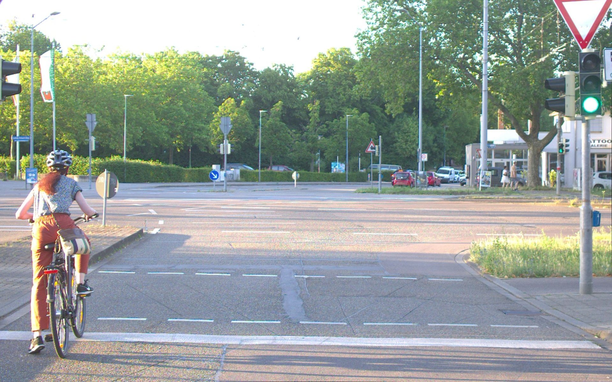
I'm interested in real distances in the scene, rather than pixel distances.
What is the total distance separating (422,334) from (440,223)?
18039 millimetres

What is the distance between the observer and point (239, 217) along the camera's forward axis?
98.7 feet

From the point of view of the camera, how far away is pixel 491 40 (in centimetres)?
6553

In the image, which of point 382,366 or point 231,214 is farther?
point 231,214

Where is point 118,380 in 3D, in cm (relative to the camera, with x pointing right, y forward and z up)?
(-137, 806, -142)

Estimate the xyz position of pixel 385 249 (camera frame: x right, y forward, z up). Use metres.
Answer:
(1.60, 21.49, -1.22)

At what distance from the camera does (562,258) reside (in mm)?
18033

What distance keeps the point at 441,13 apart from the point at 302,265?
158 feet

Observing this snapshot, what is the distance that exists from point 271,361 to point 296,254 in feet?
34.3

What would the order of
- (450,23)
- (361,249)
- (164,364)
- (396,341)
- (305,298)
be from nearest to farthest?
1. (164,364)
2. (396,341)
3. (305,298)
4. (361,249)
5. (450,23)

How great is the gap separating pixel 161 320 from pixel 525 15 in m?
61.3

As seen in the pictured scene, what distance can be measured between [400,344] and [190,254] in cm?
956

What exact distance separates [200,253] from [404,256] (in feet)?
12.3

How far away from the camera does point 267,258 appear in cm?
1878

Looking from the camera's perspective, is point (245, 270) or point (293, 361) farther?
point (245, 270)

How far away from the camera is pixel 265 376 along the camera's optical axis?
27.8 ft

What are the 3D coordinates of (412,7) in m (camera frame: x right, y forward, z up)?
(6.64, 66.76, 10.95)

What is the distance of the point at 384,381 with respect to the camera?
8.29m

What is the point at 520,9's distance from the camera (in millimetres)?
67531

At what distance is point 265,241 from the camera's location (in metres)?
22.7

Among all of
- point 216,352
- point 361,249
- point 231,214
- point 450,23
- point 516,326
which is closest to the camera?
point 216,352

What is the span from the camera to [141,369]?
8638 mm

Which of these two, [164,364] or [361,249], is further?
[361,249]
